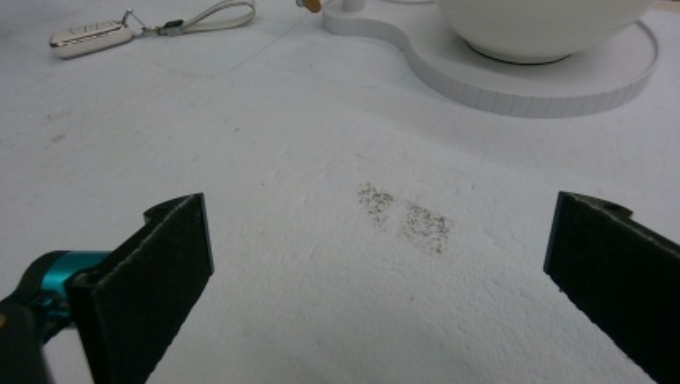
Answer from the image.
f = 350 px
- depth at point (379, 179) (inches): 7.5
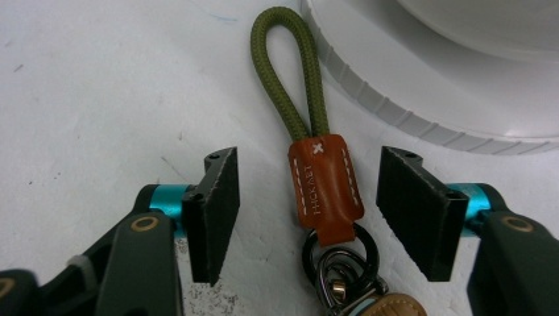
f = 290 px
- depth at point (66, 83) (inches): 5.1
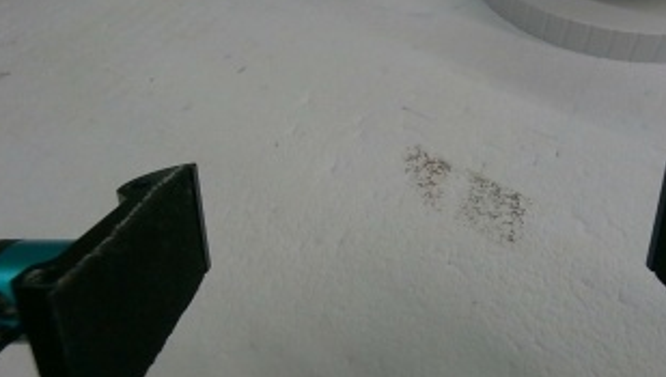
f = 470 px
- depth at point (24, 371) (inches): 5.9
